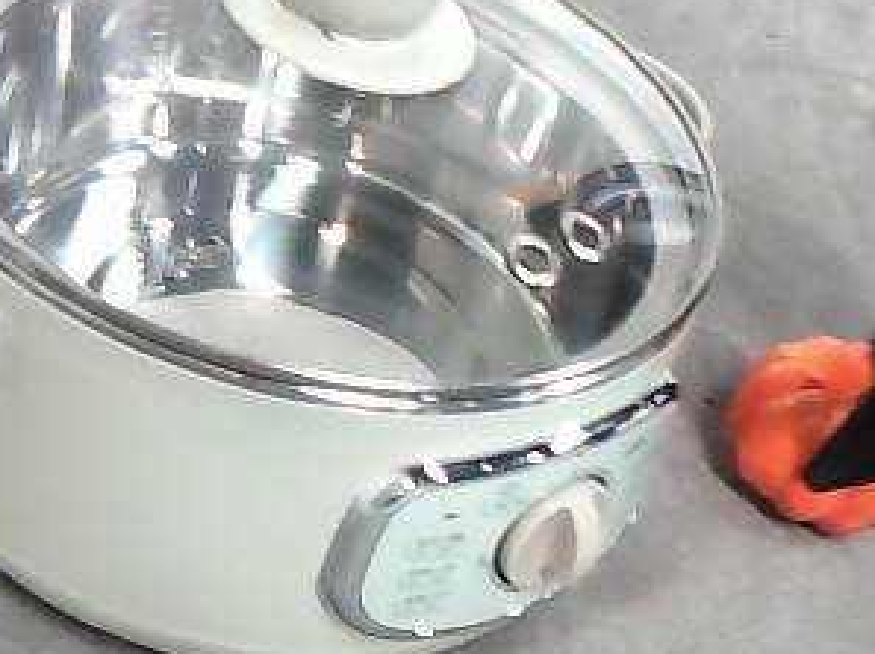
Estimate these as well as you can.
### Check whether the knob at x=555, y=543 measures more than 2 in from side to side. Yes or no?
No

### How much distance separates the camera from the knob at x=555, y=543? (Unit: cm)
~38.2 cm

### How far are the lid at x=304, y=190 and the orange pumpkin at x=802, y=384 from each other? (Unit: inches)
~7.9 in

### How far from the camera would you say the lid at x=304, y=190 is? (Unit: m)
~0.487 m

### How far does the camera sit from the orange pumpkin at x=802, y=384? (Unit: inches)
~20.3 in

